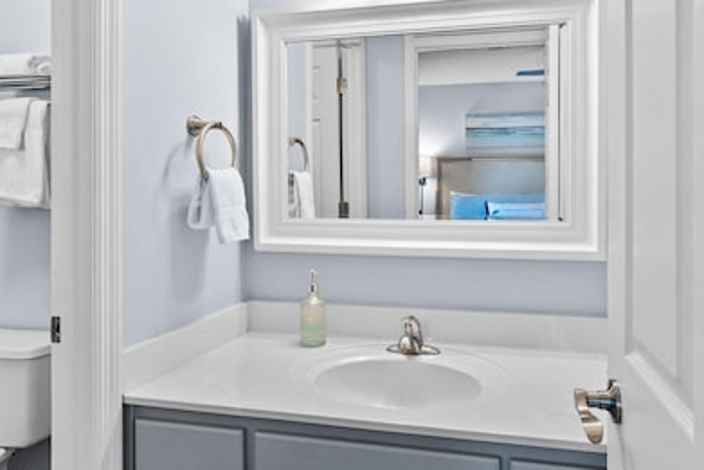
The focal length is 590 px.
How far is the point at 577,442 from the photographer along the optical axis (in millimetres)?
1067

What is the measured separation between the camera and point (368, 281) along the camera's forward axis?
1.81 meters

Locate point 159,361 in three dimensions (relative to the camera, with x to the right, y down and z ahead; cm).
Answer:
(-46, 30, 150)

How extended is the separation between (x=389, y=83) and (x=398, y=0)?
237 millimetres

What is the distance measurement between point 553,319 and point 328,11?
111 centimetres

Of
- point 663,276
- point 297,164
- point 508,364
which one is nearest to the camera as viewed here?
point 663,276

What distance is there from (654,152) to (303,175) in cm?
134

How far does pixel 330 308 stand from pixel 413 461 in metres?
0.71

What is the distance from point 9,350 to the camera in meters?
1.98

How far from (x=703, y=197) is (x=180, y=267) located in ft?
4.47

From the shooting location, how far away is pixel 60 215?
4.28 ft

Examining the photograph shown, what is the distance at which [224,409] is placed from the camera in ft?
4.29

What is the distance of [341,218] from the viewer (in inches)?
71.7

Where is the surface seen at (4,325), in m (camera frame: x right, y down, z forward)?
(-1.19, 0.31, 2.20)

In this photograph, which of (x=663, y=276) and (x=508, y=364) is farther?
(x=508, y=364)

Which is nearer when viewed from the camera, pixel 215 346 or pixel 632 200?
pixel 632 200

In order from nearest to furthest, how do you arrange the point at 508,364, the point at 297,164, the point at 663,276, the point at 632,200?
the point at 663,276, the point at 632,200, the point at 508,364, the point at 297,164

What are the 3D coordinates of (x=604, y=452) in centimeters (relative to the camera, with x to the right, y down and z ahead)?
(46, 39, 105)

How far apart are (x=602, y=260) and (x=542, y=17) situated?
27.0 inches

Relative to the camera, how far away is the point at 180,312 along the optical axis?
1.60m

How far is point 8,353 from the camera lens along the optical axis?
1.98m

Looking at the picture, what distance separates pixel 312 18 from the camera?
1.78m
